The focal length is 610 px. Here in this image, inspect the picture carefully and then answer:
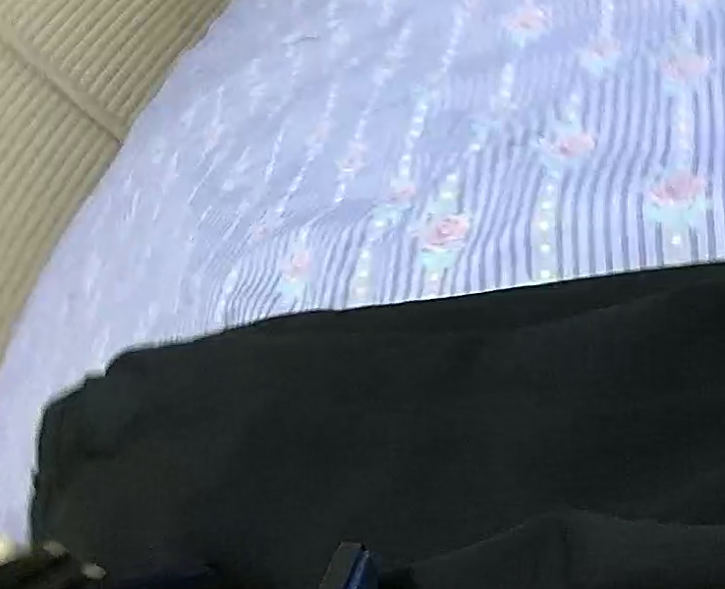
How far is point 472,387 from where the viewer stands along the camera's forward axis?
0.192 meters

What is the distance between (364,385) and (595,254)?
3.77 inches

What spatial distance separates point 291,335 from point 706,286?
0.567 feet

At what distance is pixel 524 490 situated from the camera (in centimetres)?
16.3

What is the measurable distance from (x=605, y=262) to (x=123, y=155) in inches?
34.41

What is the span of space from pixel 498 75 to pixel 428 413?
200 millimetres

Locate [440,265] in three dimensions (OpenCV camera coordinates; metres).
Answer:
(0.032, -0.012, 0.249)

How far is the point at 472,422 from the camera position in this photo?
0.609 feet

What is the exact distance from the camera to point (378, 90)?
38.9cm

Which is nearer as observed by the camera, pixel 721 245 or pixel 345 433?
pixel 721 245

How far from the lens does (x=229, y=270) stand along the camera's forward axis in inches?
14.85

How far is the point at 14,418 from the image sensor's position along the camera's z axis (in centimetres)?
60.4

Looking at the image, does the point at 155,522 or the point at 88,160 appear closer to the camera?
the point at 155,522

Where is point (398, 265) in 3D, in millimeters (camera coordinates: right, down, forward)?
(16, -13, 267)

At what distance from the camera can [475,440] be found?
18.1cm

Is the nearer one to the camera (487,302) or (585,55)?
(487,302)

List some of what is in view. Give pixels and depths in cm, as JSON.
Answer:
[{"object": "pants", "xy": [675, 425], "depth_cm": 14.3}, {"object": "bedsheet", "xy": [675, 60], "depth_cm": 23.2}]

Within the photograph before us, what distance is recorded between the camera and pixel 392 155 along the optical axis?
32.6 cm
